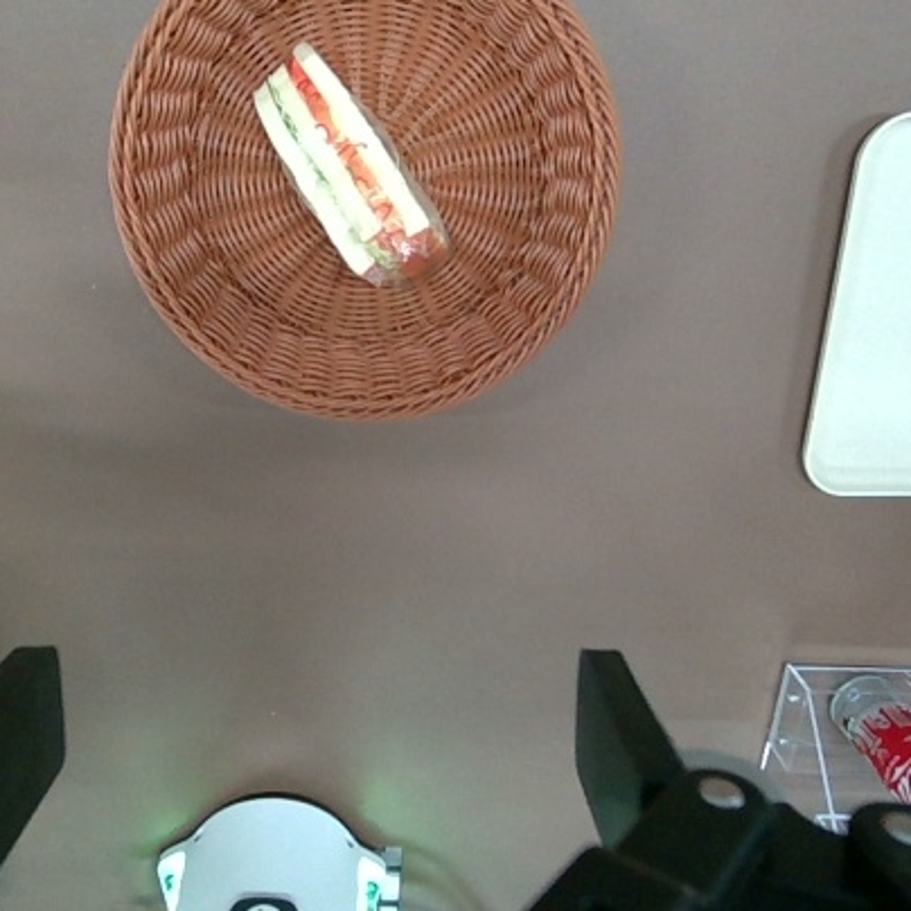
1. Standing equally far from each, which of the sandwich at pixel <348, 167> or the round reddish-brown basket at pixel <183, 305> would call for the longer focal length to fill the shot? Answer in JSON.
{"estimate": "the sandwich"}
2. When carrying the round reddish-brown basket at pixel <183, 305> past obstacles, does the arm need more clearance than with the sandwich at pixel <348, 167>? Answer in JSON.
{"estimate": "yes"}
